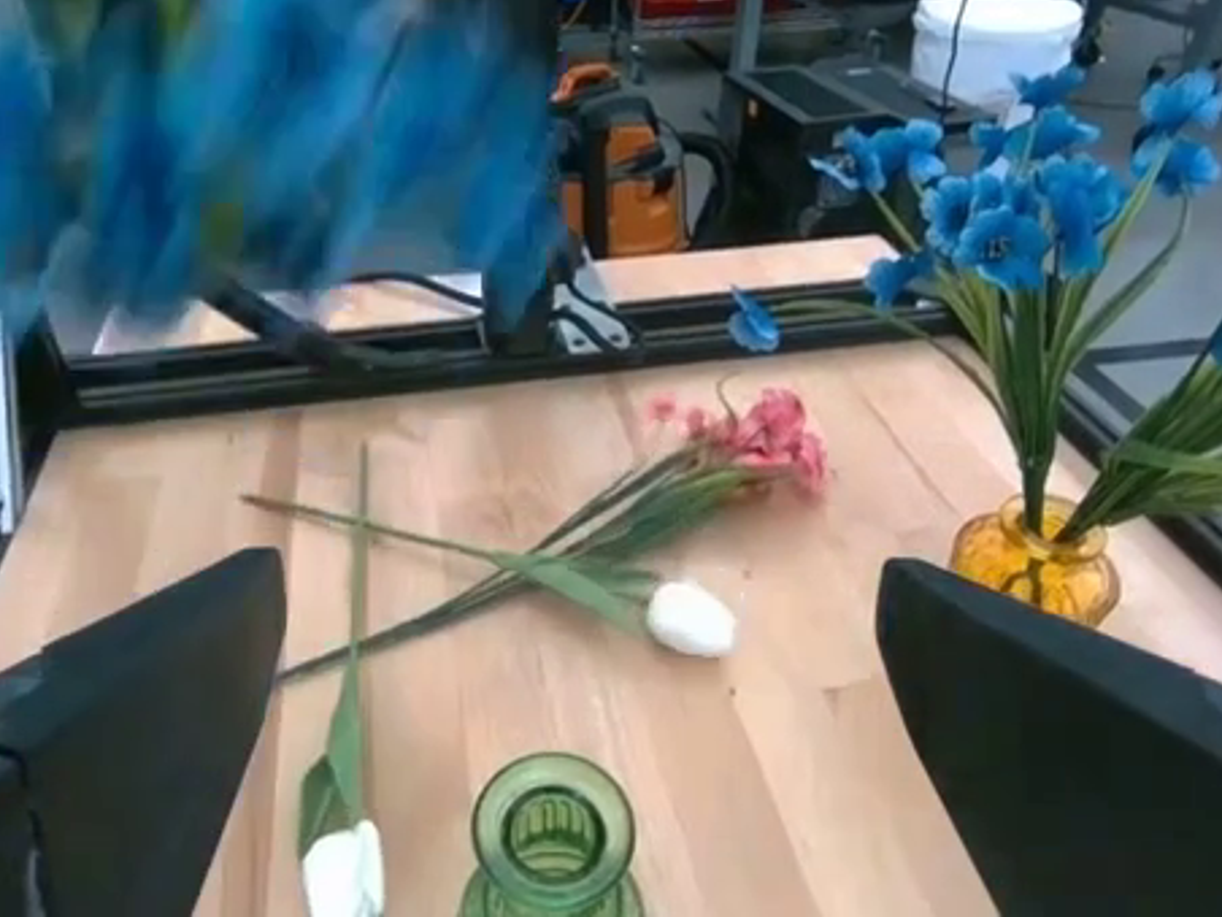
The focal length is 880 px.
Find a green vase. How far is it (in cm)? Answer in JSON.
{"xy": [552, 820], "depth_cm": 27.6}
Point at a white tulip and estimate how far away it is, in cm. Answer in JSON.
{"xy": [693, 623], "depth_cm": 46.6}
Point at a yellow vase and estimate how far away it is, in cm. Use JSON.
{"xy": [1058, 577], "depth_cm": 40.4}
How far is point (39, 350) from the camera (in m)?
0.622
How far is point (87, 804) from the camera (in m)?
0.064
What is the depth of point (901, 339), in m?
0.717
